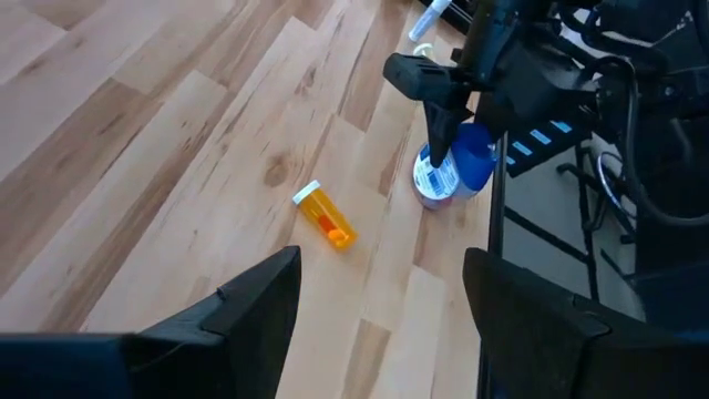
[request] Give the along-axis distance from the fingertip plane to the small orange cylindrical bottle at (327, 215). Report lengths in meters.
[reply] about 0.199 meters
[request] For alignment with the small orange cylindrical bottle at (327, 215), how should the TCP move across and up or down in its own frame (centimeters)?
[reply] 3.7 centimeters left, 6.4 centimeters down
